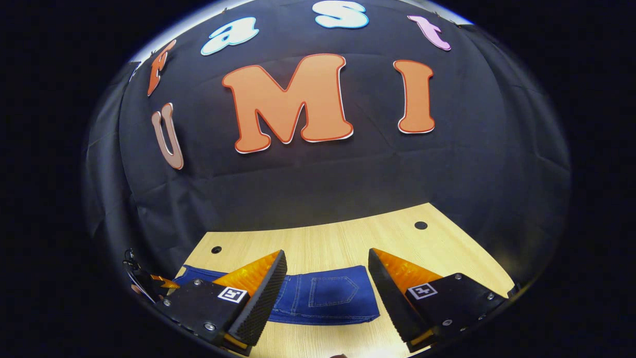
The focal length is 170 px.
In this picture, how far from the camera is the surface at (449, 208)?
Answer:
Roughly 69.8 centimetres.
Which is the far one, the surface at (279, 179) or the surface at (259, 132)?
Answer:
The surface at (279, 179) is the more distant one.
How much distance separates the camera from the surface at (348, 91)?
Answer:
Around 41.5 centimetres.
From the camera, how far is the surface at (385, 126)?
Answer:
Roughly 47.5 centimetres.
Please tell me the depth of the surface at (333, 73) as seen from the camera.
Answer:
Roughly 38.3 centimetres from the viewpoint.
